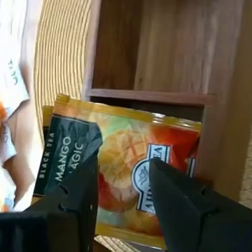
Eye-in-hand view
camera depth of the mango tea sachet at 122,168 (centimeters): 10.6
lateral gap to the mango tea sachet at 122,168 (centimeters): left 0.3
